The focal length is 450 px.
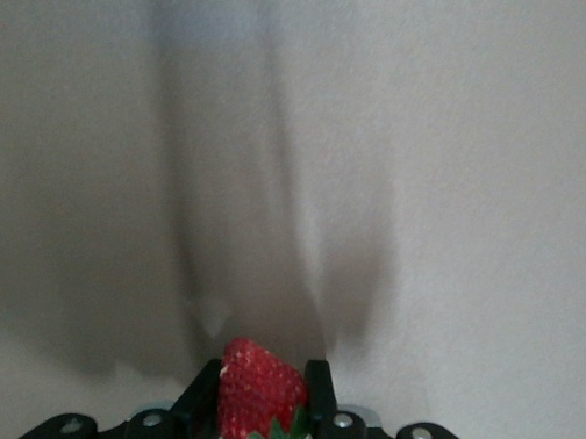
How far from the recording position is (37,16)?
12.8 centimetres

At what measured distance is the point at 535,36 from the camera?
13.7 cm

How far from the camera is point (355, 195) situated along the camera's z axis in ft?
0.47

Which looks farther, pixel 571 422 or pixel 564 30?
pixel 571 422

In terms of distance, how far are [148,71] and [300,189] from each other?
0.06 m

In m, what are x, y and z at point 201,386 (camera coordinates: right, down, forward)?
(-0.028, 0.051, 0.137)

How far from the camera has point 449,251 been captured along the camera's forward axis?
14.8cm

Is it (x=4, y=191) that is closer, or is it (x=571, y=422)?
(x=4, y=191)

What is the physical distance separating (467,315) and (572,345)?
0.135ft

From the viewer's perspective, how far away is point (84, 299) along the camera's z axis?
0.469 feet

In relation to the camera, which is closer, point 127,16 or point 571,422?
point 127,16

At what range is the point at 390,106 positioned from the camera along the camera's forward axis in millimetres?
138

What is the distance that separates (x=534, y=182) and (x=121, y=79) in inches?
5.19

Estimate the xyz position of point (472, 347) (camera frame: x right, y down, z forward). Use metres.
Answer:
(0.062, 0.045, 0.155)

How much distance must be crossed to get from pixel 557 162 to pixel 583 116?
16 mm

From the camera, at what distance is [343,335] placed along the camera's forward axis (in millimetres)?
151

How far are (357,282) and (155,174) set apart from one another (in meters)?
0.07

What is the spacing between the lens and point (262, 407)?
0.413 ft

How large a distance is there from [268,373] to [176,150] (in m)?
0.07

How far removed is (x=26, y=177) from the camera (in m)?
0.14

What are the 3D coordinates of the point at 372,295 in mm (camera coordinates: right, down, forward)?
(26, 25, 149)
